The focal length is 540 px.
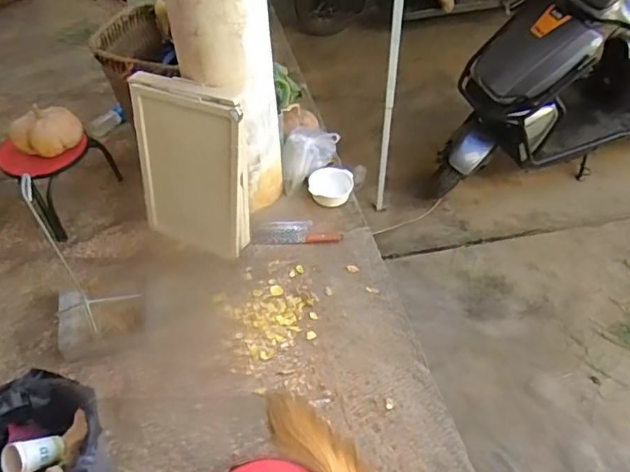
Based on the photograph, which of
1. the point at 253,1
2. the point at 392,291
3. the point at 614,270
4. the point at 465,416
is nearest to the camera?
the point at 253,1

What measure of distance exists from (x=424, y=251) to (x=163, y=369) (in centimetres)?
144.7

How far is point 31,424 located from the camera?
4.130ft

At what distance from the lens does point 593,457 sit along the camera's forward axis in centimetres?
192.1

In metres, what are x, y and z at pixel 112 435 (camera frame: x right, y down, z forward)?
(-0.523, 0.517, 1.401)

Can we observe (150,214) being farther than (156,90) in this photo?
Yes

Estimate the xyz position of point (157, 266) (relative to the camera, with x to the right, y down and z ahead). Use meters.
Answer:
(-0.547, 0.106, 1.876)

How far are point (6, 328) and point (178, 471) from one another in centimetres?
71.3

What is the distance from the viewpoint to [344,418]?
1433mm

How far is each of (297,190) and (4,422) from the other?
115.0 cm

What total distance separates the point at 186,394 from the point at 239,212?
55.6cm

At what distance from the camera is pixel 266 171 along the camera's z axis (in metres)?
1.843

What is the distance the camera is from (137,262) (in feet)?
6.150

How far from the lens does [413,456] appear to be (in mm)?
1370

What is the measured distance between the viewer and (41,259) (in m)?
1.810

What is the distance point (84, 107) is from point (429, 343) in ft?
6.202

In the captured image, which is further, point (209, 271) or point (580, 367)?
point (580, 367)

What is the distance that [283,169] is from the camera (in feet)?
6.507

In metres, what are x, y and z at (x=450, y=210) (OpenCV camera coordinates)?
(0.697, -0.132, 2.768)

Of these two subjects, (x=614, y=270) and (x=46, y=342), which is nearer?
(x=46, y=342)

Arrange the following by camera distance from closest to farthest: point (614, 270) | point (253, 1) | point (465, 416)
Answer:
point (253, 1)
point (465, 416)
point (614, 270)

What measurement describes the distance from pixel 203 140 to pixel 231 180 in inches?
5.50

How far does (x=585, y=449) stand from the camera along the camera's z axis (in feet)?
6.355
